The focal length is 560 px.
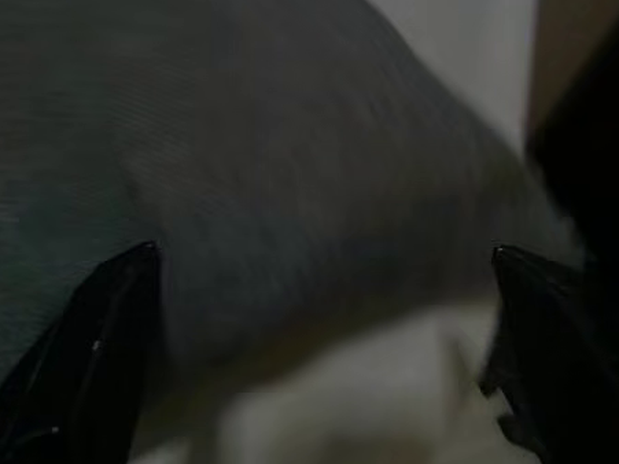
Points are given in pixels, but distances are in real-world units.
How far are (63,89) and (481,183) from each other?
0.090 m

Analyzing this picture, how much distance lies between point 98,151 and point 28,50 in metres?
0.030

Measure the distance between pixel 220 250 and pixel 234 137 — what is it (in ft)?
0.077

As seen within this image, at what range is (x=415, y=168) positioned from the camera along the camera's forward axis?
0.388ft

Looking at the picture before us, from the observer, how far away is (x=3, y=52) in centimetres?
11.3

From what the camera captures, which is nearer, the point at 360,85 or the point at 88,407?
the point at 88,407

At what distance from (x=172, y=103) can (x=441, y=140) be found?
0.188 feet

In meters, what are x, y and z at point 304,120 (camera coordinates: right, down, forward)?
(-0.001, -0.024, 0.119)

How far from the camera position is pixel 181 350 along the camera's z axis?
0.107m

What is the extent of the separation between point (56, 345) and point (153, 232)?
0.030m

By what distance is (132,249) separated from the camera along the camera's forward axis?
10.3 cm

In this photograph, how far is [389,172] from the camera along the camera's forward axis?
0.117 metres

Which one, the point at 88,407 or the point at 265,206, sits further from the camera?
the point at 265,206

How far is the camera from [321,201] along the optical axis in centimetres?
11.7

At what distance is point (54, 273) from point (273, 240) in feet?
0.138

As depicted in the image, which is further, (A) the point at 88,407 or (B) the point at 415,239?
(B) the point at 415,239

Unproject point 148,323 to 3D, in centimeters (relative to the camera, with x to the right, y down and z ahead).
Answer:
(-3.0, 1.7, 10.2)

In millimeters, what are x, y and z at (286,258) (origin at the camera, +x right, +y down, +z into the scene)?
(-5, 5, 115)

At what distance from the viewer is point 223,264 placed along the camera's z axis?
0.112 metres

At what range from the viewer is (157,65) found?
0.115 meters

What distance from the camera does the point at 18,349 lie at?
0.092m
